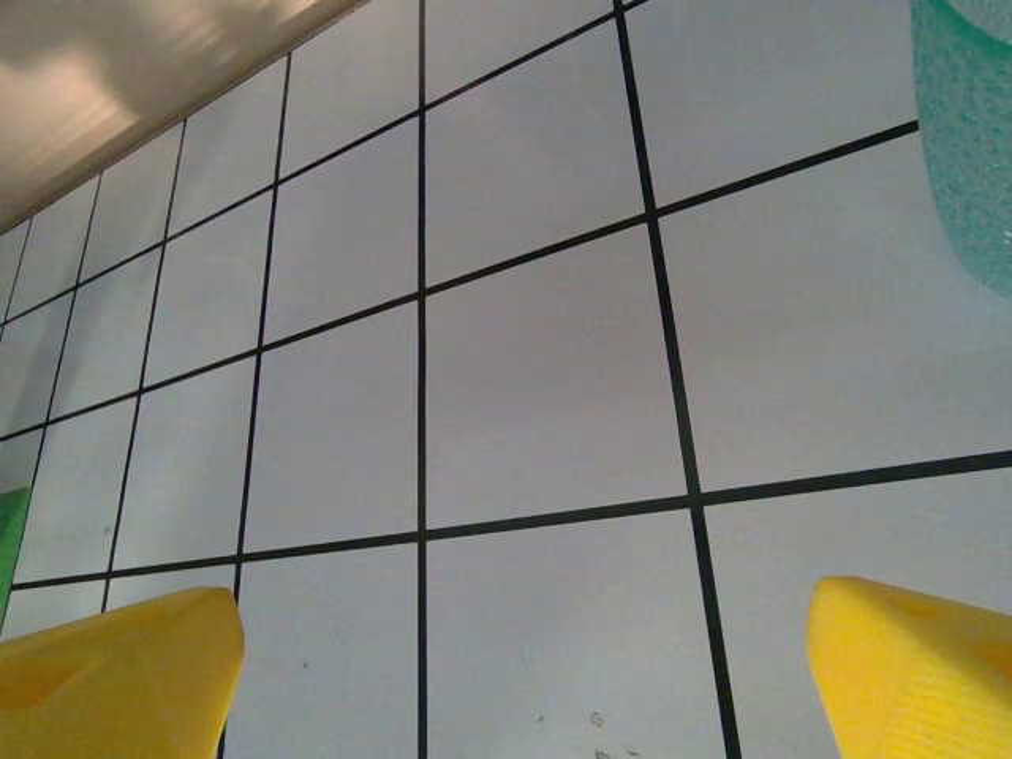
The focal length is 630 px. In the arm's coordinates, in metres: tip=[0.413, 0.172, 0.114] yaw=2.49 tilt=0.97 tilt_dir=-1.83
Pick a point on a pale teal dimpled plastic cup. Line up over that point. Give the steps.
Pale teal dimpled plastic cup: at (960, 35)
Spot straight below the gripper: (697, 629)
Gap right in the picture ≈ 0.075 m
Gap up in the picture ≈ 0.078 m
Picture right, in the arm's axes = (cos(yaw), sin(yaw)) = (cos(2.49), sin(2.49)) = (-0.795, 0.606)
Picture up, in the arm's axes = (-sin(yaw), cos(yaw)) = (-0.606, -0.795)
Move = gap right × picture right + gap up × picture up = 0.075 × (-0.795, 0.606) + 0.078 × (-0.606, -0.795) = (-0.107, -0.017) m
New position = tip + move = (0.413, 0.172) + (-0.107, -0.017) = (0.306, 0.155) m
Distance to move = √((-0.107)² + (-0.017)²) = 0.108 m
Lined up before the move (within 0.02 m)? 0.108 ≥ 0.02, so no
